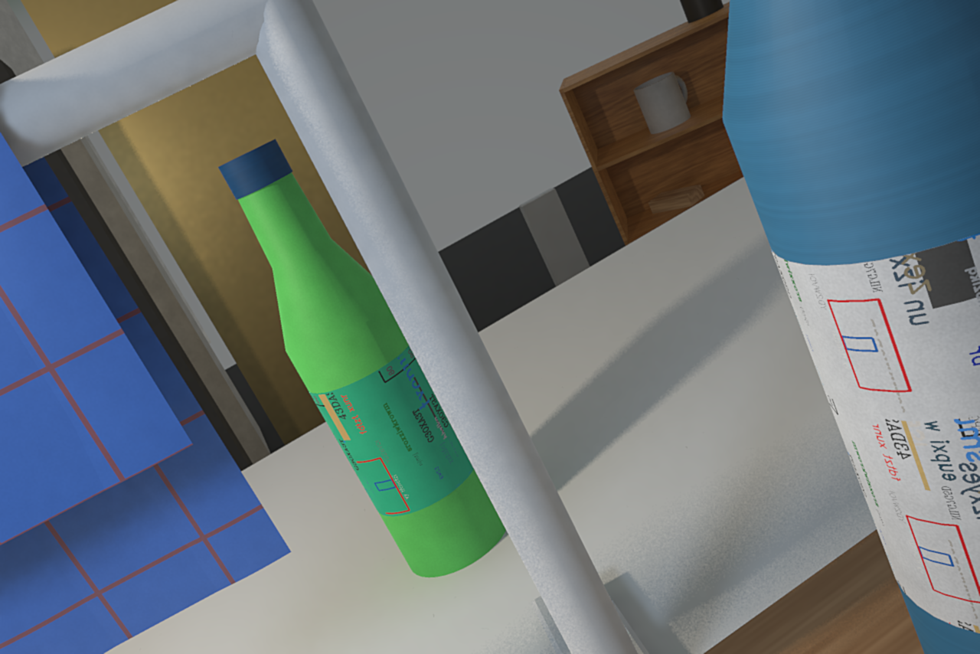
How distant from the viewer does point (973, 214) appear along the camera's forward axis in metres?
0.189

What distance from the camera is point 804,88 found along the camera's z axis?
0.193 meters

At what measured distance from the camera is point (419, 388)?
1.461 feet

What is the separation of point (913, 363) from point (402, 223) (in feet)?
0.445

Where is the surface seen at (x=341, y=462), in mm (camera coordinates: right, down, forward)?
(-112, 102, 677)

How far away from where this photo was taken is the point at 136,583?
0.935 ft

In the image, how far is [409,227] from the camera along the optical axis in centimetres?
25.4

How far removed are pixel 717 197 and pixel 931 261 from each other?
0.691 metres

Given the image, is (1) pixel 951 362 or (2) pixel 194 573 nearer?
(1) pixel 951 362

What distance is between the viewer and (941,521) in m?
0.225

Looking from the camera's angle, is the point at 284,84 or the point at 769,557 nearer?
the point at 284,84

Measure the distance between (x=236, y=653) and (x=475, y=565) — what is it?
5.65 inches

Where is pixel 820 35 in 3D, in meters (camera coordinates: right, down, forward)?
(0.069, -0.061, 0.189)

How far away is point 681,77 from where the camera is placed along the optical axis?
66.49 inches

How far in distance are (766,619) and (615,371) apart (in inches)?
11.14

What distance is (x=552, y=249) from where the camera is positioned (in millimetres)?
3116

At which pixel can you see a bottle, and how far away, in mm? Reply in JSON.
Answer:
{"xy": [365, 377], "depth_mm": 430}

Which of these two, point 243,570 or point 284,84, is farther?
point 243,570
